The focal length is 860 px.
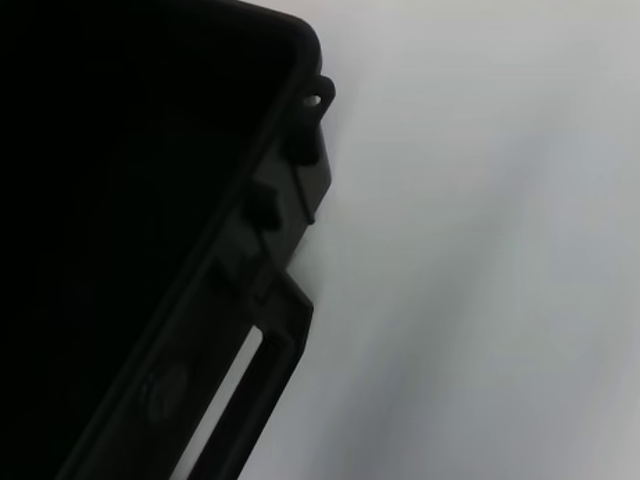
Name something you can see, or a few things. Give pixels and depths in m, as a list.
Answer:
- table [537, 264]: 0.363 m

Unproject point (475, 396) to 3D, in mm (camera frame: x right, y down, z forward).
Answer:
(62, 63, 348)

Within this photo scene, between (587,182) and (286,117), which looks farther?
(587,182)

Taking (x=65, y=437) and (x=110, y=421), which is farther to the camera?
(x=65, y=437)

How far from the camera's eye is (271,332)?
33.4 centimetres

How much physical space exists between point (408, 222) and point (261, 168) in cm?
10.3

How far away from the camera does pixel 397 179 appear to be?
15.05 inches

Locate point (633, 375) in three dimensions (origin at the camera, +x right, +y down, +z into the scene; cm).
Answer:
(12.3, 5.3, 34.4)

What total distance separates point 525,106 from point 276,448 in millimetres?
185

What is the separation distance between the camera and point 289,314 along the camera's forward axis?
13.14 inches

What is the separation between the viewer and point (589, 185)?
37.3 centimetres

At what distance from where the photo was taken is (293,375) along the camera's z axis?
1.170 ft

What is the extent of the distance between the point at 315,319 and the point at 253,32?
0.121m

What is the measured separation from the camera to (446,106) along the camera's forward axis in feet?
1.288

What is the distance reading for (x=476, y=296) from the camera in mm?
361

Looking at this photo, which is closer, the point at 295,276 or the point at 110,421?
the point at 110,421

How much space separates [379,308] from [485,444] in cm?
6.9

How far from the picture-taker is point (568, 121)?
38.3 cm
